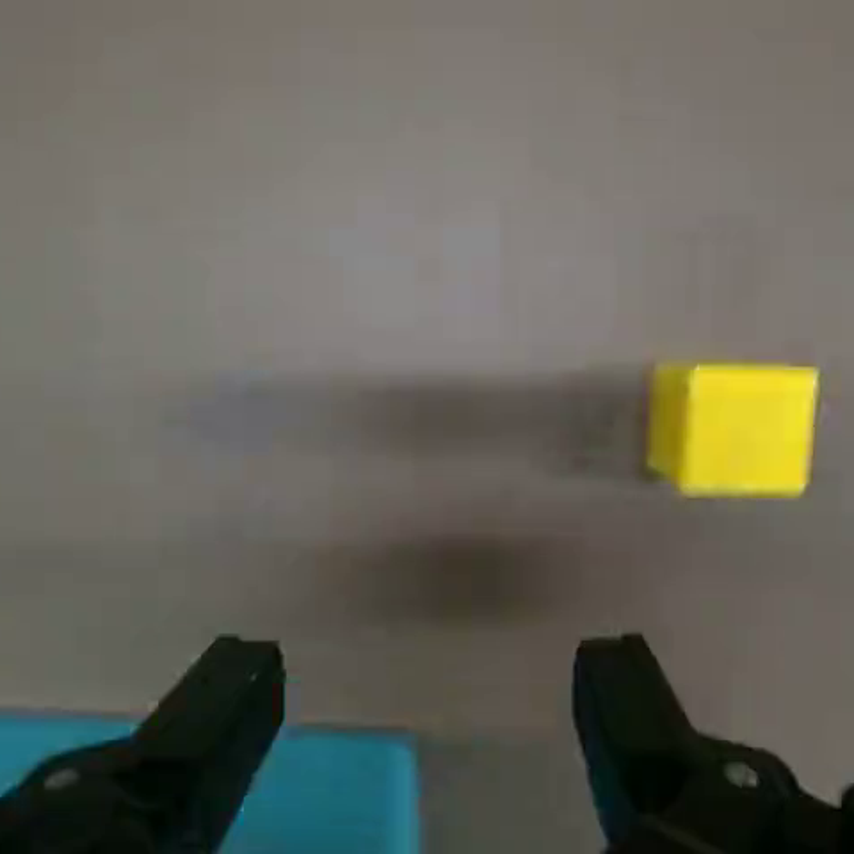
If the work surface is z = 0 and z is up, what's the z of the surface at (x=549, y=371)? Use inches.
approx. 0.0 inches

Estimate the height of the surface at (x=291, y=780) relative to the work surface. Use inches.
approx. 1.9 inches

